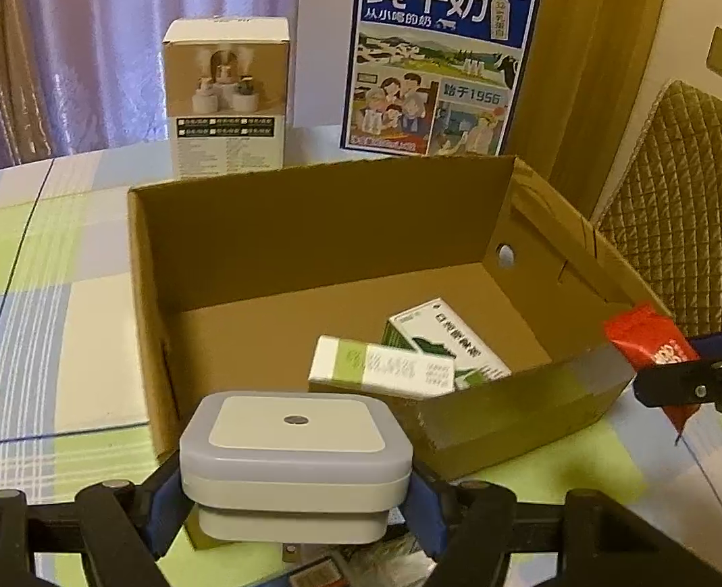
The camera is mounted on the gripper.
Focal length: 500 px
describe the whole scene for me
A gripper is holding a white and grey rounded container in front of an open cardboard box on a table with a checked cloth. Two small cartons lie in the box, and a second black gripper at the right has a red packet. Behind the box are a brown and white product box and a blue one with Chinese text, with a curtain and a quilted chair further back.

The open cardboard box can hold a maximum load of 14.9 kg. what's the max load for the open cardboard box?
14.9 kg

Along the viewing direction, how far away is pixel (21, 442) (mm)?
Roughly 268 mm.

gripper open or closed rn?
Partly open, around the white container

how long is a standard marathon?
About 42.2 km

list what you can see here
An open cardboard box with two small cartons inside, a white and grey rounded container, a red packet, two boxes at the back, a checked tablecloth, a curtain and a quilted chair back.

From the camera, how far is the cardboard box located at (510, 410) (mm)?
Roughly 247 mm.

